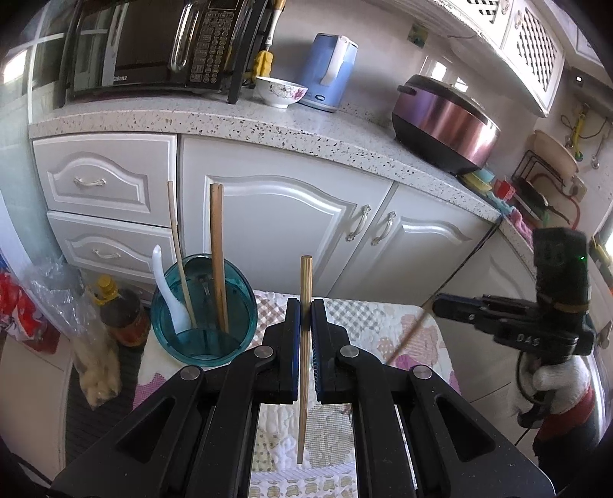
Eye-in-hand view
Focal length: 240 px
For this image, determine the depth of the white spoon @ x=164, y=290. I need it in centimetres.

22.3 cm.

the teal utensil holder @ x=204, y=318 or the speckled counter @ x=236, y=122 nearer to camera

The teal utensil holder.

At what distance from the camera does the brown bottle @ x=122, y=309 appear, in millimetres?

518 mm.

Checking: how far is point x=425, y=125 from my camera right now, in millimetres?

505 mm.

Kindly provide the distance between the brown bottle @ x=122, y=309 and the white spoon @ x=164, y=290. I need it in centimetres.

49.0 cm.

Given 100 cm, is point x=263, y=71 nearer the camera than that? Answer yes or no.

Yes.

